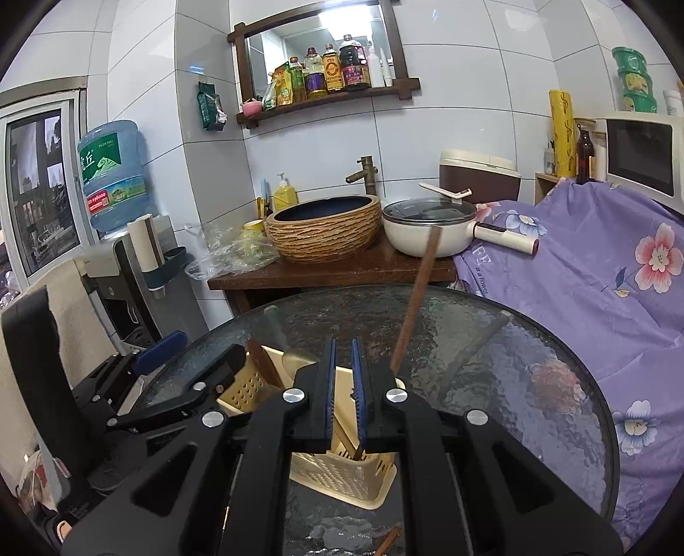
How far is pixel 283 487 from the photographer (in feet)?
0.15

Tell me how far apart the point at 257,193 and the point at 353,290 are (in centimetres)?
78.8

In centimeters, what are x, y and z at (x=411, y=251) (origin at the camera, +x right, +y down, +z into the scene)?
(19.2, -6.8, 70.9)

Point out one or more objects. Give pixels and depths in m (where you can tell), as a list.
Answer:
- beige perforated utensil basket (342, 475): 0.149 m
- short brown stick (387, 543)
- long brown chopstick (417, 295)
- dark wooden spoon (260, 358): 0.225 m

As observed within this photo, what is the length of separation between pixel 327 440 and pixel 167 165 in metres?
1.01

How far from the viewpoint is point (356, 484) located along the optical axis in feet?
0.50

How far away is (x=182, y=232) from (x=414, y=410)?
1009 millimetres

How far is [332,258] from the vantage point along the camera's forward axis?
0.79 meters

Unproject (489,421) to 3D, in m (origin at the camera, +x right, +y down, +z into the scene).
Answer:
(0.045, 0.044, 0.062)

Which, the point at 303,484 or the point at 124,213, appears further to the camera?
the point at 124,213

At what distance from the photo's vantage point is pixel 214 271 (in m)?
0.84

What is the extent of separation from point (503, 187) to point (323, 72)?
786 millimetres

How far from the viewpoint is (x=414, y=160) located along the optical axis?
96.7cm

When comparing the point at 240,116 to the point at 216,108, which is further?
the point at 240,116

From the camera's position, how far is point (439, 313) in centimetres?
49.2

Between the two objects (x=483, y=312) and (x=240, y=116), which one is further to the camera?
(x=240, y=116)

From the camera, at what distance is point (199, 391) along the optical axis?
113mm

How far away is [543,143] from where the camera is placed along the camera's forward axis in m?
0.78
